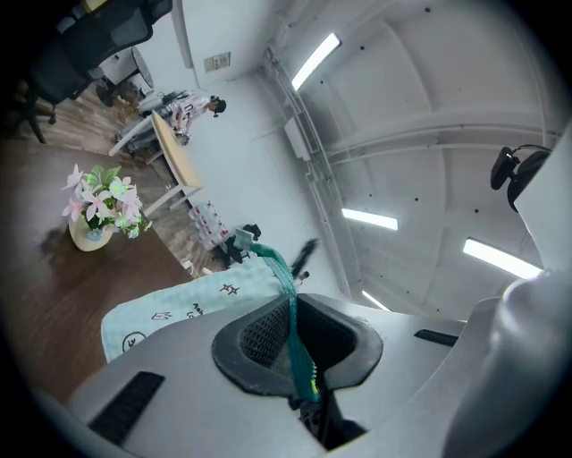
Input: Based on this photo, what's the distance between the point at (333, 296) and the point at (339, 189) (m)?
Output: about 4.35 m
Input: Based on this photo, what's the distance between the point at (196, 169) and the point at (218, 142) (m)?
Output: about 0.80 m
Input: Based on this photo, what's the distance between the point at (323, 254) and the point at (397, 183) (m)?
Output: about 3.06 m
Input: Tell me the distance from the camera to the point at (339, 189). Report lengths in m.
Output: about 3.71 m
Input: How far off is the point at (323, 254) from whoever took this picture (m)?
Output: about 4.47 m
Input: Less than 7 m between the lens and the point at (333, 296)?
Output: yep
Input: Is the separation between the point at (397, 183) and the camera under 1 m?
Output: nope
